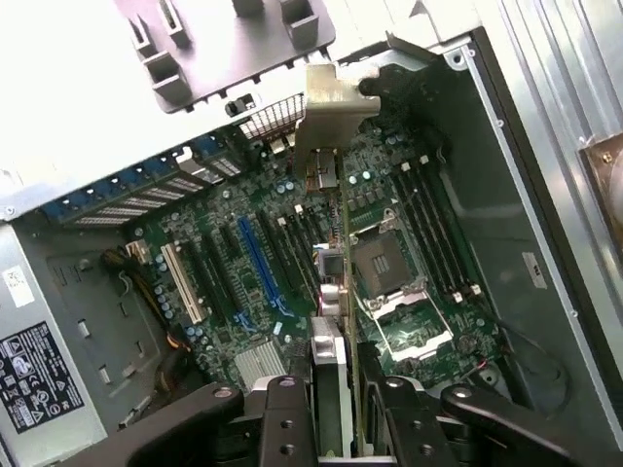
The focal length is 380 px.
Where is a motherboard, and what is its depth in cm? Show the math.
Pixel: (232, 253)
Edge pixels: (169, 322), (459, 228)
Size in pixels = sqrt((459 - 169)^2 + (322 - 228)^2) = 305 px
Physical size: about 32.0 cm
Distance = focal length * physical size / size in pixels = 380 * 32.0 / 305 = 39.9 cm
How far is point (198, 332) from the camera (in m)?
0.397
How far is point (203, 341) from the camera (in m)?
0.402
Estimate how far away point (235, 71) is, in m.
0.413
